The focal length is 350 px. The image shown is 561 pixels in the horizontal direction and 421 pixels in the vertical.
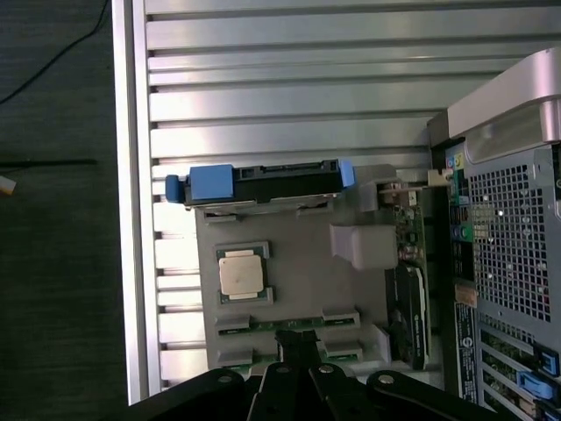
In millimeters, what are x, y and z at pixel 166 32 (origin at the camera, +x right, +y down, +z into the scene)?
(-126, -202, 379)

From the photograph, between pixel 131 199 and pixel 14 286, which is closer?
pixel 131 199

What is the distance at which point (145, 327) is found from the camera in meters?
0.375

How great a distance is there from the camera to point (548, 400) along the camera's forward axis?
0.235 meters

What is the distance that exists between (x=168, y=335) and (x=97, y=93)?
1.179 meters

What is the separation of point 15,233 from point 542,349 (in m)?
1.498

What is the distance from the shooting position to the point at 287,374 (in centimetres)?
10.3

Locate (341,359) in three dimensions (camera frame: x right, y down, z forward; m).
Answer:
(0.062, 0.145, 0.345)

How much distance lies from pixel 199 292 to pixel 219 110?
19.9 cm

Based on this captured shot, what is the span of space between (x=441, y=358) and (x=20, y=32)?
1663mm

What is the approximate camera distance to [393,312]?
327 millimetres

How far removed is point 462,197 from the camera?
0.333 metres

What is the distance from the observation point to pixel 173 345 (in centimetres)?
37.4

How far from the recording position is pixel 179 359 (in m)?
0.369

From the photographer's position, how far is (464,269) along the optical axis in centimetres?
33.7

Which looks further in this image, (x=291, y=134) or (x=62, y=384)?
(x=62, y=384)

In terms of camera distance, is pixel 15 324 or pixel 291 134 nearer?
pixel 291 134
